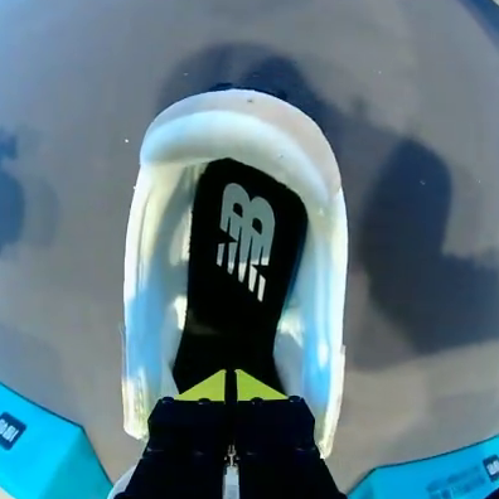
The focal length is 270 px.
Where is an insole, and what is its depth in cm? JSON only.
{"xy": [250, 218], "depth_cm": 12.7}
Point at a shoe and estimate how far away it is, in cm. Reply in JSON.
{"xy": [236, 238], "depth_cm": 13.3}
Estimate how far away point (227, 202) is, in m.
0.127
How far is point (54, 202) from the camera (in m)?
0.180
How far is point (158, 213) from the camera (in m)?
0.096
